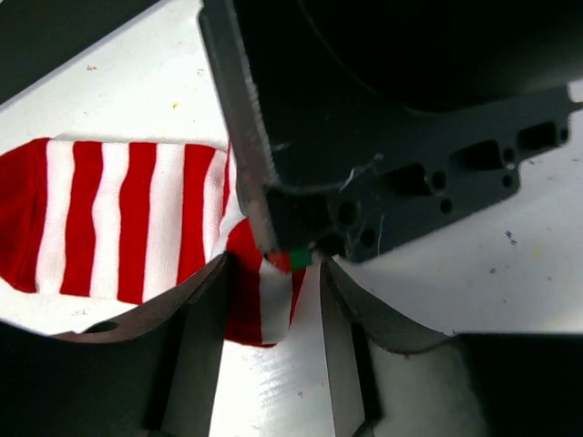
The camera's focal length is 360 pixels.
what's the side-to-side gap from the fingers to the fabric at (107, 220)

left: 3.6in

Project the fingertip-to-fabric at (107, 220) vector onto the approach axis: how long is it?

1.5in

